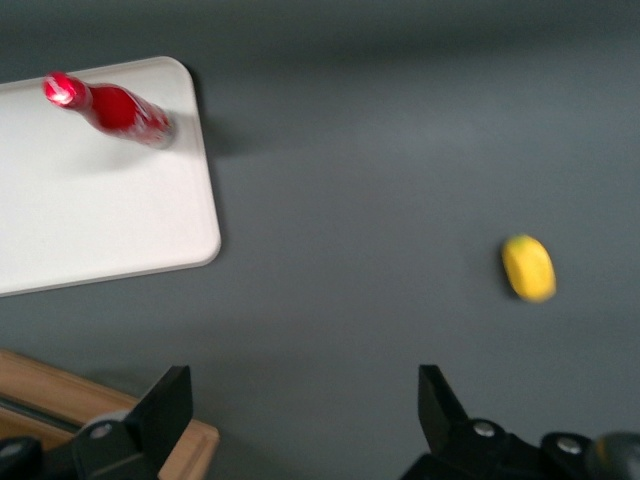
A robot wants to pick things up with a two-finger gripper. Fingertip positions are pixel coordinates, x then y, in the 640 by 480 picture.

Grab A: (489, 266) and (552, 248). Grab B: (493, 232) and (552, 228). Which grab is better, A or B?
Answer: A

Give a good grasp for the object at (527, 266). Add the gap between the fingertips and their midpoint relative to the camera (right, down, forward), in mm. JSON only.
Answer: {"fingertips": [[491, 275], [554, 259]], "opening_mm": 86, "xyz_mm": [261, 35, 503]}

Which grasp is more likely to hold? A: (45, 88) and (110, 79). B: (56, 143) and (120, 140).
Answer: A

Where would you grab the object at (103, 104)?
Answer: [[88, 61], [88, 136]]

